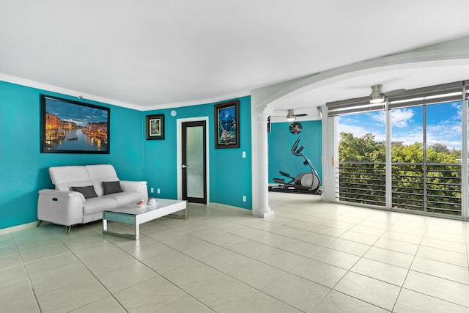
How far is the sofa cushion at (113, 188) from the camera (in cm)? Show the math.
Opposite edges: (102, 188), (120, 185)
Physical size: about 35.9 cm
Size in the image = sqrt((120 - 102)^2 + (188 - 185)^2) = 18 px
Focal length: about 240 px
Depth = focal length * physical size / size in the image = 240 * 35.9 / 18 = 478.7 cm
